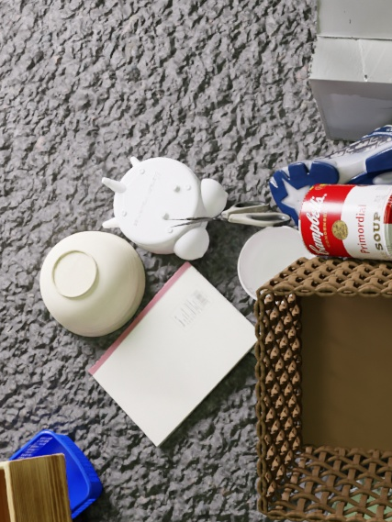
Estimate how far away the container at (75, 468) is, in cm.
113.4
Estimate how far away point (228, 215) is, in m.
1.083
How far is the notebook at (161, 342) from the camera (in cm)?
114.0
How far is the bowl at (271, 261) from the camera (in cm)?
110.7
